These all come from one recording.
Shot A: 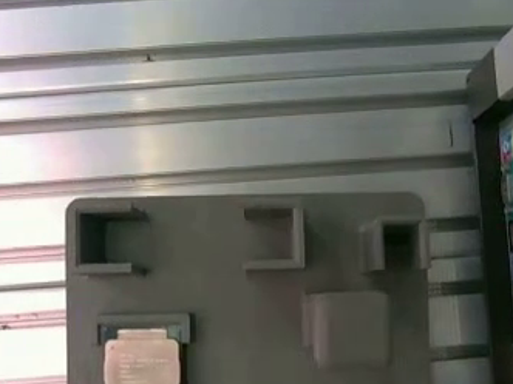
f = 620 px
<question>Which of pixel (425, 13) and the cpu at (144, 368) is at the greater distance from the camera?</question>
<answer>pixel (425, 13)</answer>
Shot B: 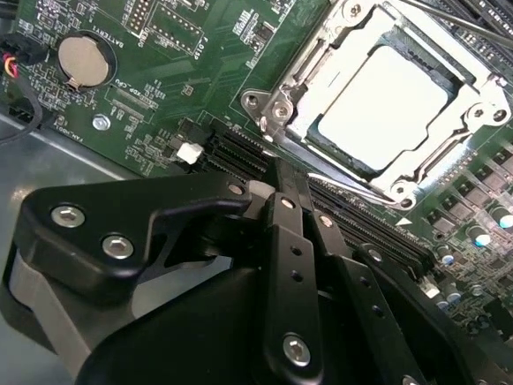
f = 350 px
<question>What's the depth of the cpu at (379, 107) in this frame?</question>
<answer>14.6 centimeters</answer>
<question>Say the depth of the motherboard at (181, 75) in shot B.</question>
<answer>15.0 centimeters</answer>
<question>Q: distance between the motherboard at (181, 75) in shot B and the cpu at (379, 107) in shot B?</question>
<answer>8.5 centimeters</answer>
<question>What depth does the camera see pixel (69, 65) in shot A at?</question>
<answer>39.4 centimeters</answer>
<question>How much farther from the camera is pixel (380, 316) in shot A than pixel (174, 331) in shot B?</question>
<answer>16.0 centimeters</answer>
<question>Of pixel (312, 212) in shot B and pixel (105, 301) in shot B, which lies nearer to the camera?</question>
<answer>pixel (105, 301) in shot B</answer>
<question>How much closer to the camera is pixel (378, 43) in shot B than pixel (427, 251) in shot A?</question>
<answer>19.5 centimeters</answer>
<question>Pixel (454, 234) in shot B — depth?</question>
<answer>19.0 centimeters</answer>
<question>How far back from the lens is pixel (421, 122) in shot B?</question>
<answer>15.0 centimeters</answer>
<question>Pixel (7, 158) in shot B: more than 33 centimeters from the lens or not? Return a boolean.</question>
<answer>false</answer>
